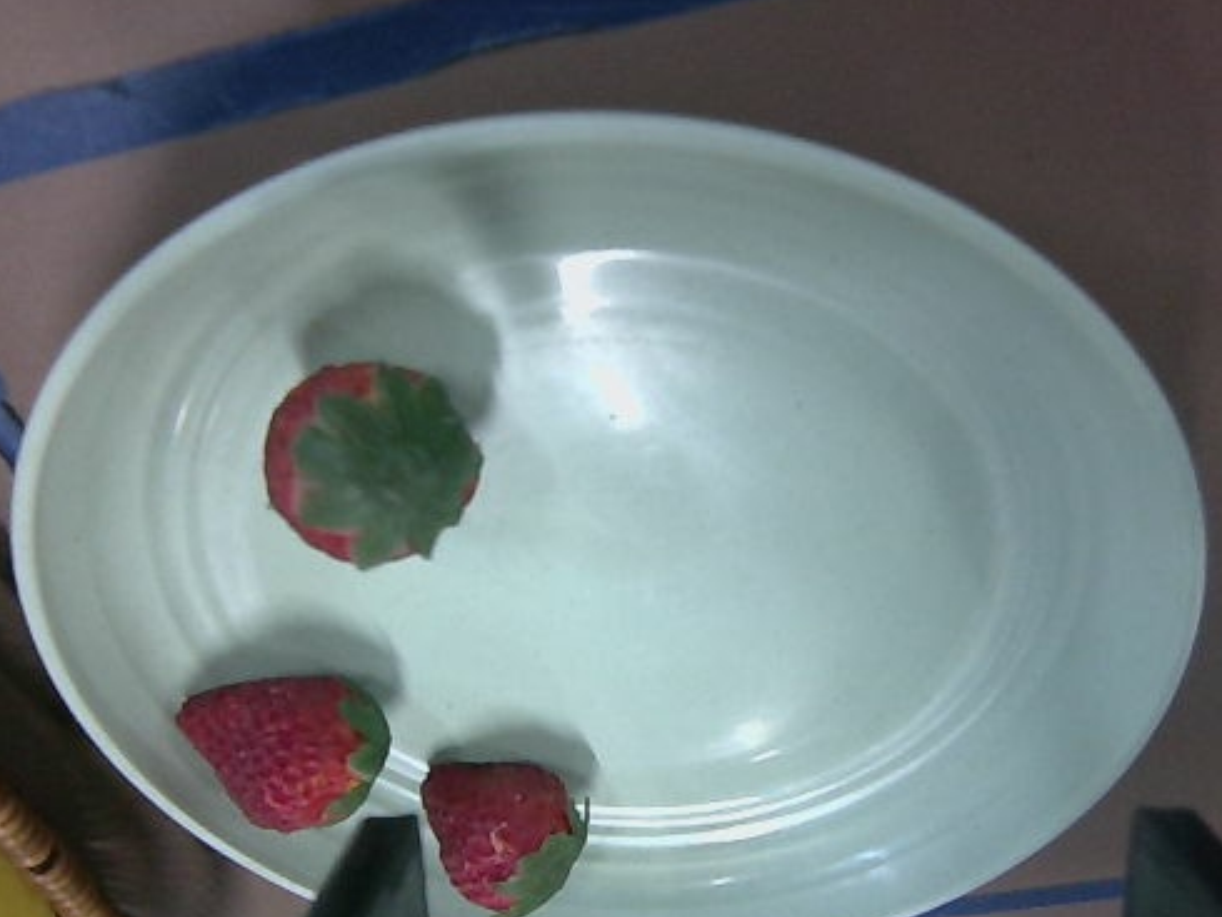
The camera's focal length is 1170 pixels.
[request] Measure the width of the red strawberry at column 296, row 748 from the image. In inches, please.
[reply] 1.3 in or so.
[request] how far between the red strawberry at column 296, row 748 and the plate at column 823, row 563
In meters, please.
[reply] 0.103 m or so.
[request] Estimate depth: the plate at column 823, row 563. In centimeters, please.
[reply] I'd say 21.2 cm.
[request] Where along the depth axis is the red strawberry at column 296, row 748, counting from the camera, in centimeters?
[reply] Approximately 21.7 cm.
